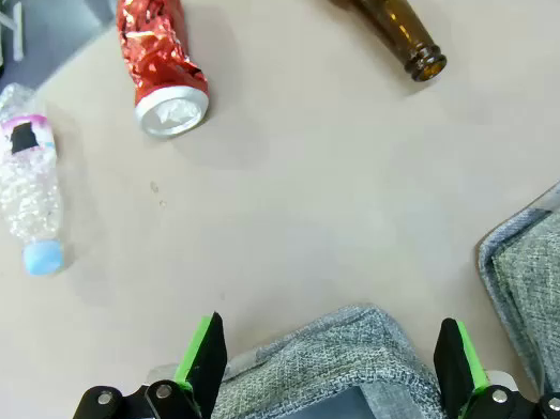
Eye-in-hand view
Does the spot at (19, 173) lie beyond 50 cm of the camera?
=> no
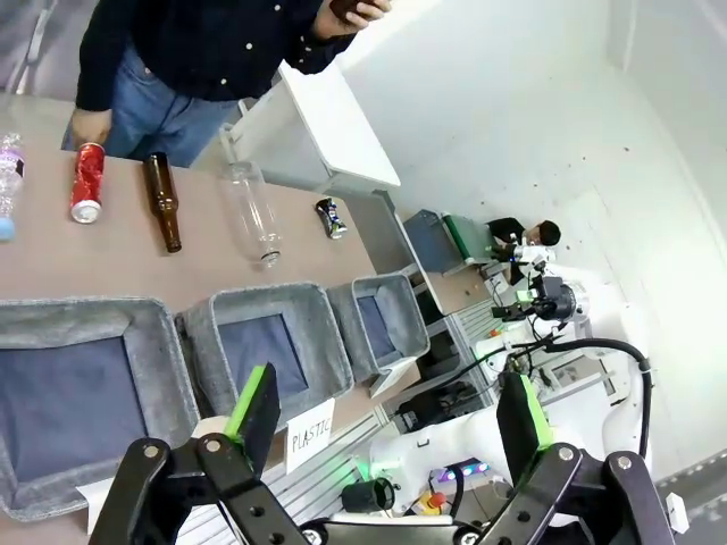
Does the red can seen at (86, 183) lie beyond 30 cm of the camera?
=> yes
